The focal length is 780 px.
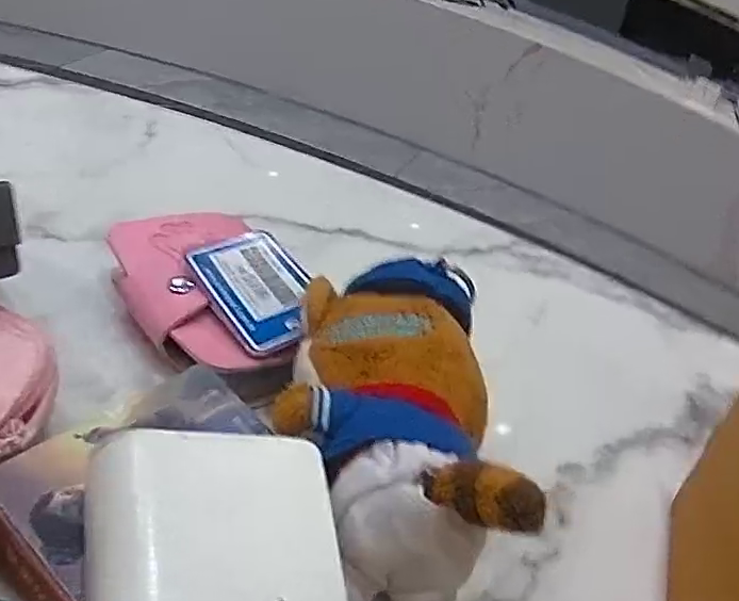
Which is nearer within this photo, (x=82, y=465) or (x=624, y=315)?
(x=82, y=465)

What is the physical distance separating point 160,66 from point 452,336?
1.631m

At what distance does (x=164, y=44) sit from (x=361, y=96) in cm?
48.1

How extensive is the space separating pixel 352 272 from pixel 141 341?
11.6 cm

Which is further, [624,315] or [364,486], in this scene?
[624,315]

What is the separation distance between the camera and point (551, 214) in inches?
59.99

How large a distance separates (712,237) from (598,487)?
4.371 feet

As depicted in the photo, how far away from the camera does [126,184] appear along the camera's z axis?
1.310 ft

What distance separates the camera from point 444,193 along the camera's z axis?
1.472 m

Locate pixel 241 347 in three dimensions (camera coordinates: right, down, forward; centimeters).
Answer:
(-4.5, 1.6, 27.7)

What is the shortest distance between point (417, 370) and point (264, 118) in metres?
1.393

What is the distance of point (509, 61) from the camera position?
148.3 centimetres

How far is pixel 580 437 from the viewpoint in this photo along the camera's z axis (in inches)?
12.63

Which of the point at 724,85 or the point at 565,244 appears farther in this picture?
the point at 724,85

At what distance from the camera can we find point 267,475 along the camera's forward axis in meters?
0.187

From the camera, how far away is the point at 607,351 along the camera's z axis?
381mm

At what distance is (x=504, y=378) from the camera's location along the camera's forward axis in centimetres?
33.9

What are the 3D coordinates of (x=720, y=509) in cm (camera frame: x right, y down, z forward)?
(12.1, 6.5, 24.3)

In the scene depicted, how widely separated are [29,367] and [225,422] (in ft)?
0.203

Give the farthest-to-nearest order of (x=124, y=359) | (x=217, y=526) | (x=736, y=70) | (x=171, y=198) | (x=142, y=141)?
(x=736, y=70)
(x=142, y=141)
(x=171, y=198)
(x=124, y=359)
(x=217, y=526)

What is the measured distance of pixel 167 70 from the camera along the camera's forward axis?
1.694 meters

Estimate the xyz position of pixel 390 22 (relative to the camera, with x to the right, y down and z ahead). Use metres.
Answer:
(0.056, -0.557, 1.532)

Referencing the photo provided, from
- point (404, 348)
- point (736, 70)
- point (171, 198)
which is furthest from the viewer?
point (736, 70)
